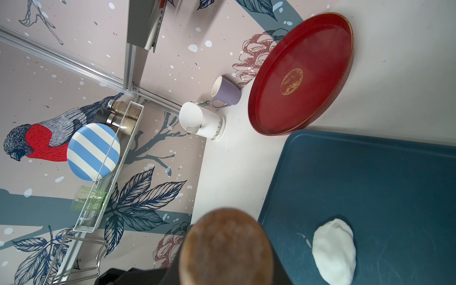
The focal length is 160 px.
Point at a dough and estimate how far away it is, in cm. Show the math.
Position in the image: (334, 252)
Endpoints: (312, 251), (356, 251)
Span in pixels = 356 - 312 = 44 px
Actual span: about 5.9 cm
Depth = focal length * actual span / span in pixels = 160 * 5.9 / 44 = 21.5 cm
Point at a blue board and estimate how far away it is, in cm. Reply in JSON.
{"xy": [370, 185], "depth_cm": 22.5}
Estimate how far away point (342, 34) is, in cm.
34.0
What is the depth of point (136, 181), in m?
0.683
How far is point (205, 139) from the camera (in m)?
0.919
